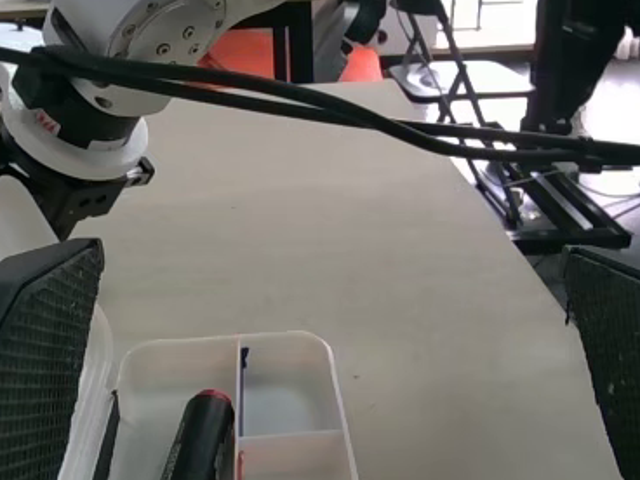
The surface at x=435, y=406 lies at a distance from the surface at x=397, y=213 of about 7.2 in.
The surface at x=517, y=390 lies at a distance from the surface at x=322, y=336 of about 3.5 in.
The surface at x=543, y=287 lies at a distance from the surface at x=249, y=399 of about 6.5 in.
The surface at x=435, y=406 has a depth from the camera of 10.8 in.
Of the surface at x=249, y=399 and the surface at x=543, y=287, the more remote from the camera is the surface at x=543, y=287.
